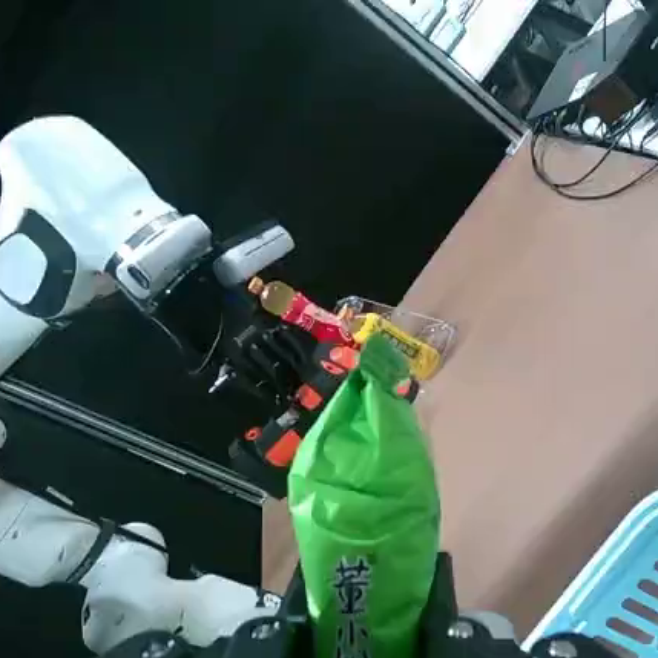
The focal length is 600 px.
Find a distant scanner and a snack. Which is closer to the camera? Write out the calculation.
Distant scanner: at (284, 434), depth ≈ 40.9 cm
Snack: at (362, 506), depth ≈ 12.0 cm
Comparison: 12.0 < 40.9
Closer: snack
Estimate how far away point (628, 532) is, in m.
0.428
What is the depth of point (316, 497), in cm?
12.1
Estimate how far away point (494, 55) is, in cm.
194.5
